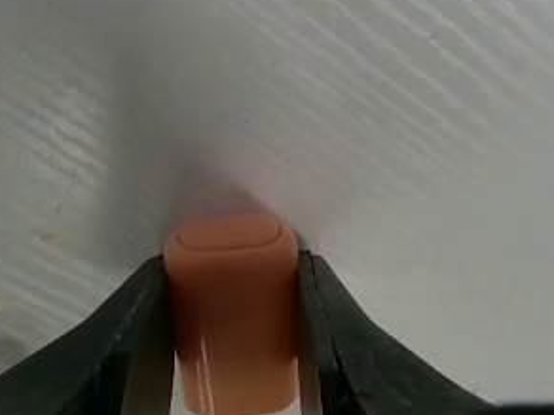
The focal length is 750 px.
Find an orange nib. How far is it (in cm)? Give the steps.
Position in the image: (232, 264)
Edges: (226, 216), (251, 414)
Apparent span = √((251 - 226)² + (414 - 216)²) = 200 px
Real span ≈ 3.9 cm
Distance from the camera = focal length · real span / apparent span = 750 · 3.9 / 200 = 14.6 cm
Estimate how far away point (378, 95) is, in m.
0.138
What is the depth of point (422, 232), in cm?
15.3
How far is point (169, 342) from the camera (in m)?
0.130
